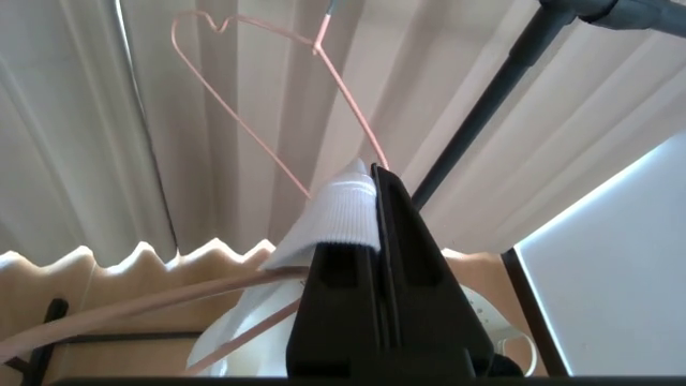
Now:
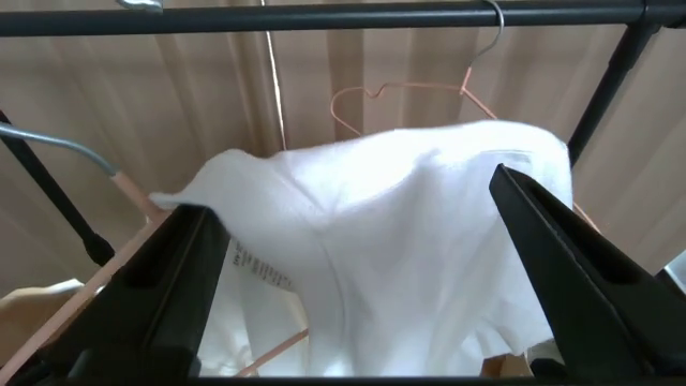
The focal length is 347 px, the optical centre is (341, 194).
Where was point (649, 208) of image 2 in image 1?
[516, 198]
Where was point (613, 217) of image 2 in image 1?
[487, 203]
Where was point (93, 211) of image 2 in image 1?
out of view
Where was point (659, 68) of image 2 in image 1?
[554, 67]
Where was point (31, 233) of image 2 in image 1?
out of view
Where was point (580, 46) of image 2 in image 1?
[490, 25]
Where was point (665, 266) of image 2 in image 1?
[514, 245]
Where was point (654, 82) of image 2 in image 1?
[547, 80]
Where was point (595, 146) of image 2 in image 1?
[484, 135]
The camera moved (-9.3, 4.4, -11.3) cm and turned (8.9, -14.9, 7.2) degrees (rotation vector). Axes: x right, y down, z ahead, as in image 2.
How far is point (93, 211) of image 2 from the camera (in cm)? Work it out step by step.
In image 1: out of view, so can't triangulate
Depth by eye ≈ 93.8 cm
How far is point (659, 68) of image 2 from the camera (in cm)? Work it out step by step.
In image 1: (554, 67)
Lens distortion: small
Corrected for the turn = (554, 67) rotated by (-8.9, 14.9, -7.2) degrees = (668, 70)
Shift in x = 668 - 659 = 9 px, too small to triangulate
Depth by eye ≈ 75.5 cm
